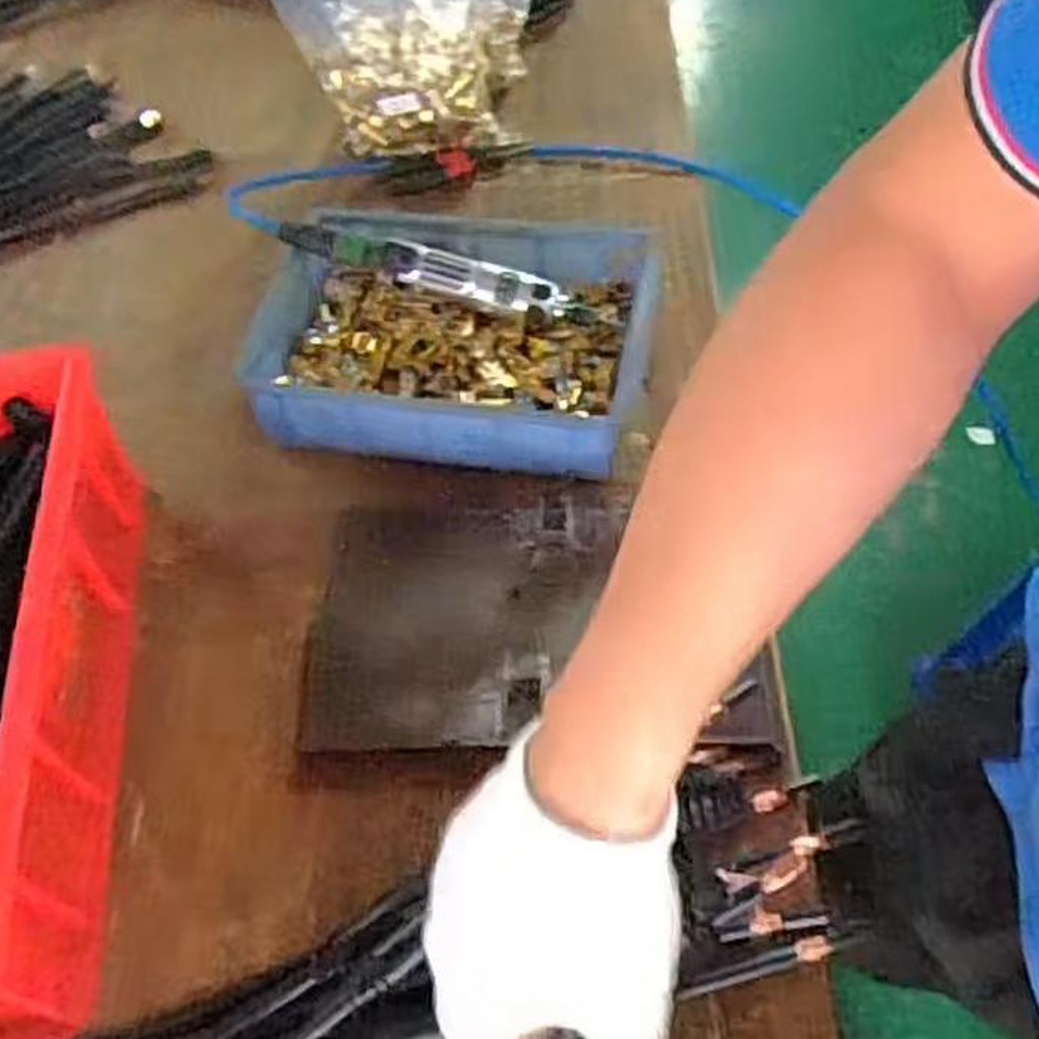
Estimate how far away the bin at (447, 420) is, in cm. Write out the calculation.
Edge pixels: (249, 328), (651, 357)
Actual size ≈ 32.9 cm
Size in the image = √((651 - 249)² + (357 - 328)²) = 403 px
Focal length ≈ 1000 px
Distance = focal length × actual size / size in the image = 1000 × 32.9 / 403 = 81.6 cm
